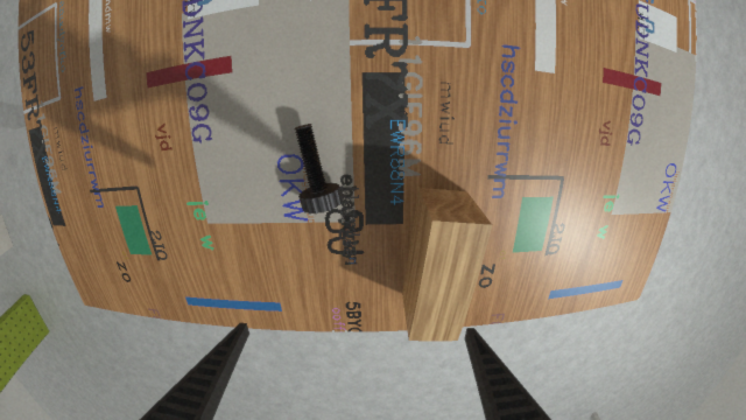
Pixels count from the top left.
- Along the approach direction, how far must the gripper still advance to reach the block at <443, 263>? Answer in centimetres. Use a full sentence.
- In the pointing direction, the distance still to close between the jaws and the block at <443, 263> is 4.5 centimetres.
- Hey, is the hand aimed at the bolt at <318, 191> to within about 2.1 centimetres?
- no
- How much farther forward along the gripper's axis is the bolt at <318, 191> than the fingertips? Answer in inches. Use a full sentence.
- The bolt at <318, 191> lies ahead of the gripper tips, along the gripper axis, by 2.8 inches.
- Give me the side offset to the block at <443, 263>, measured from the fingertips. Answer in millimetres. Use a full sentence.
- The side-to-side move that centers the gripper on the block at <443, 263> is 42 millimetres right.
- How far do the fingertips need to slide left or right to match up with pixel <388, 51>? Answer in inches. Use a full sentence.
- I need to move sideways to line up with pixel <388, 51>, and the move is 0.6 inches right.
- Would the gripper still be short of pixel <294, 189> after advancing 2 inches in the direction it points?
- yes
